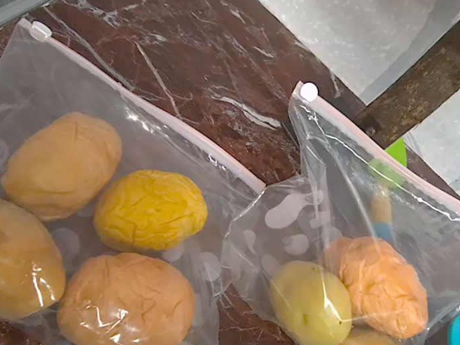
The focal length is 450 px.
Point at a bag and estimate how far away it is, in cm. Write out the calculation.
Location: (360, 257)
Edge pixels: (287, 333), (411, 173)
Apparent size = sqrt((411 - 287)^2 + (333 - 173)^2) = 202 px
Actual size ≈ 18.2 cm
Depth = focal length * actual size / apparent size = 450 * 18.2 / 202 = 40.5 cm
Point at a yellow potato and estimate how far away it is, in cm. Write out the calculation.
Location: (307, 293)
Edge pixels: (278, 271), (344, 337)
Apparent size = sqrt((344 - 278)^2 + (337 - 271)^2) = 93 px
Actual size ≈ 7.1 cm
Depth = focal length * actual size / apparent size = 450 * 7.1 / 93 = 34.4 cm
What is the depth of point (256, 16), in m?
0.616
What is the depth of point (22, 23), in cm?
37.5
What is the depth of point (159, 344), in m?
0.300
